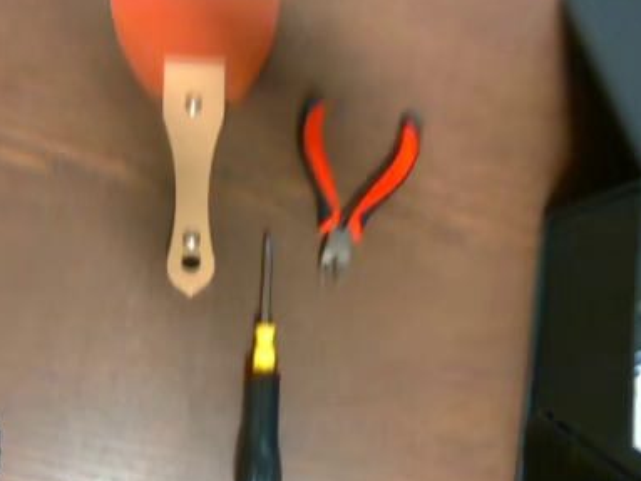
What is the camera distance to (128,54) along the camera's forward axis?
0.294 m

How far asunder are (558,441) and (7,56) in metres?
0.324

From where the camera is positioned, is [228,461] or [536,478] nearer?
[536,478]

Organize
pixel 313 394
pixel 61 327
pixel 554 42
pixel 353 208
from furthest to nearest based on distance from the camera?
pixel 554 42, pixel 353 208, pixel 313 394, pixel 61 327

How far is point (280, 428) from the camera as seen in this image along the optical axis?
28.9 centimetres

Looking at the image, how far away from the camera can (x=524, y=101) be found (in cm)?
36.3

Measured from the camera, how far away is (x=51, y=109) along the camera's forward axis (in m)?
0.291

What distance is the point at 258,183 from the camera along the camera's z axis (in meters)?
0.311

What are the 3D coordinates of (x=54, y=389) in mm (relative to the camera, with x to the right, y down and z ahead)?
(-137, 77, 265)

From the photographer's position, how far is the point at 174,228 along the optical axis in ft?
0.920

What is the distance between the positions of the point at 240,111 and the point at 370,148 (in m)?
0.081

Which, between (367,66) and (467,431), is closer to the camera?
(467,431)

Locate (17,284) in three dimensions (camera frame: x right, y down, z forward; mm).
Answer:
(-160, 23, 270)

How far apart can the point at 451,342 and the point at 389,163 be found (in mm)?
111

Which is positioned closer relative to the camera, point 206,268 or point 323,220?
point 206,268

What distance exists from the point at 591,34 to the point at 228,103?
0.802 feet

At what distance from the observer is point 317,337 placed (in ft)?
0.995

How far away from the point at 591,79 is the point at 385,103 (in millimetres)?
145

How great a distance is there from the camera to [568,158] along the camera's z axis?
362mm

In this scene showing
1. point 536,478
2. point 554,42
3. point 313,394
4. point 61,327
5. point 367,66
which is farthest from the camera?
point 554,42

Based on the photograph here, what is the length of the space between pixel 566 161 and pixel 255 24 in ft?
0.699

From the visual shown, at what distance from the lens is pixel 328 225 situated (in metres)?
0.307

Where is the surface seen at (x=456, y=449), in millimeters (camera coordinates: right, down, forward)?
(74, 116, 310)
